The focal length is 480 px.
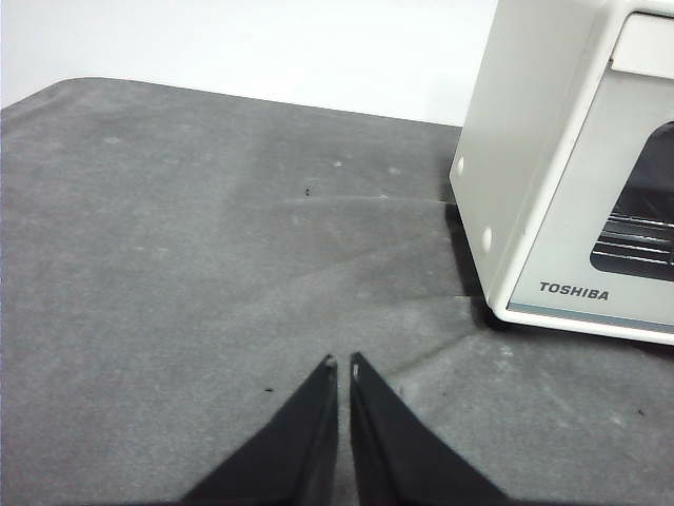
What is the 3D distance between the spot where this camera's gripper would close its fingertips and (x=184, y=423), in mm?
149

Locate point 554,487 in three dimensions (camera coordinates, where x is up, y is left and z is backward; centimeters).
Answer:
(-11.3, -10.1, -23.3)

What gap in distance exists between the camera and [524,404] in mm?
274

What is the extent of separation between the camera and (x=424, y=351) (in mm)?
301

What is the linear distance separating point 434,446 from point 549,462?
0.203 metres

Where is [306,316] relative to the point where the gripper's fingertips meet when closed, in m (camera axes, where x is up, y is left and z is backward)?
(-0.012, 0.026, -0.191)

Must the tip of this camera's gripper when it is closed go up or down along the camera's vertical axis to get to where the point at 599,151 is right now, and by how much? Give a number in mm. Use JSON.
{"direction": "up", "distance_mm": 79}

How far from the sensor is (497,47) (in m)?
0.363

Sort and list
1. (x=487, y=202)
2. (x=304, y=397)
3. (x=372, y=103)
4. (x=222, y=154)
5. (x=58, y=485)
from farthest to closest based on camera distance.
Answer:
1. (x=372, y=103)
2. (x=222, y=154)
3. (x=487, y=202)
4. (x=58, y=485)
5. (x=304, y=397)

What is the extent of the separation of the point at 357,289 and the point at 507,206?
0.118 meters

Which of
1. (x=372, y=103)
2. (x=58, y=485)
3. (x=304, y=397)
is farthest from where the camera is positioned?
(x=372, y=103)

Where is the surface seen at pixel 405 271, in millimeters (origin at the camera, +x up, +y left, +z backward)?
(-14, -48, -373)

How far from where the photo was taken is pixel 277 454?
7.6 cm

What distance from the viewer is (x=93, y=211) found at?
1.269ft

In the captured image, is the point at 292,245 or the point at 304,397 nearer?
the point at 304,397

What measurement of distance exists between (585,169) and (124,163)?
403 millimetres

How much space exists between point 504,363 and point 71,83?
64.7 centimetres

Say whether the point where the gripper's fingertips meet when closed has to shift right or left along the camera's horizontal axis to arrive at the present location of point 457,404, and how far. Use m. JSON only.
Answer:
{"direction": "right", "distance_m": 0.062}

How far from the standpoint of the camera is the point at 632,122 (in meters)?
0.224

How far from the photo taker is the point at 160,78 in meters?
0.673

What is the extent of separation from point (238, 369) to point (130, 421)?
0.194 feet

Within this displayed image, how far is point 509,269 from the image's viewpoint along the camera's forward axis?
0.912ft

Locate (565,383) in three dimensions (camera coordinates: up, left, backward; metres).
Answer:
(-0.079, -0.134, -0.292)

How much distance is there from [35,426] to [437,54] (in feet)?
2.019

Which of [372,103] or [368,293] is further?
[372,103]

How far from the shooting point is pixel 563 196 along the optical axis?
247 millimetres

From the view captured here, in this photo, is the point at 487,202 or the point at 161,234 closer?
the point at 487,202
